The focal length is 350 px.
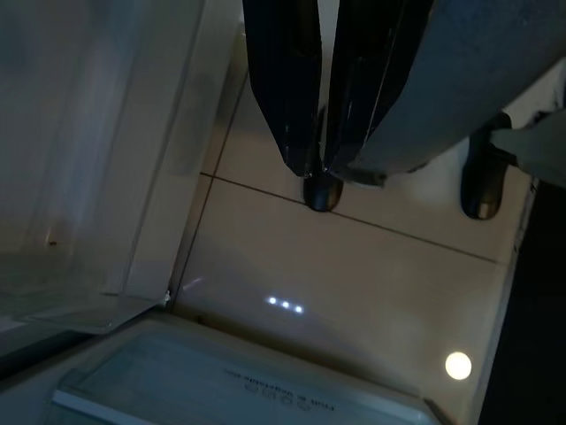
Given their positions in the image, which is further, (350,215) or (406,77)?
(350,215)

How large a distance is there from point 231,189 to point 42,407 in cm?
40.6

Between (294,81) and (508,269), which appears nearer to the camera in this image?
(294,81)

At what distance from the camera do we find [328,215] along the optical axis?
0.632m

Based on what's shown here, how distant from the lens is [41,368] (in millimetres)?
324

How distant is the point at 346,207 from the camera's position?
0.633 m

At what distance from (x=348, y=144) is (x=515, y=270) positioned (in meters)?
0.674

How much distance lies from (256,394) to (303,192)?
1.084 ft

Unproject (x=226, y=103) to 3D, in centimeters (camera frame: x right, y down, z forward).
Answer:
(-10.3, -21.1, 64.0)

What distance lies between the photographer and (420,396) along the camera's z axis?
1.970ft

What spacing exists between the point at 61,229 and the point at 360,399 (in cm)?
45.7

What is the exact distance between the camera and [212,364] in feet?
1.601

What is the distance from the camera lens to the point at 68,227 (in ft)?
0.888

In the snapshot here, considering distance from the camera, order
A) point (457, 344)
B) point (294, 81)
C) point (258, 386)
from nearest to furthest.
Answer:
point (294, 81)
point (258, 386)
point (457, 344)

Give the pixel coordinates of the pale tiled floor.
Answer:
(354, 275)

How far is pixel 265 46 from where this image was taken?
0.217ft

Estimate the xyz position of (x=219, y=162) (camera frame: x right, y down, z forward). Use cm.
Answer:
(-11.5, -10.1, 63.4)

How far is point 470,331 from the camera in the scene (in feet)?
2.005
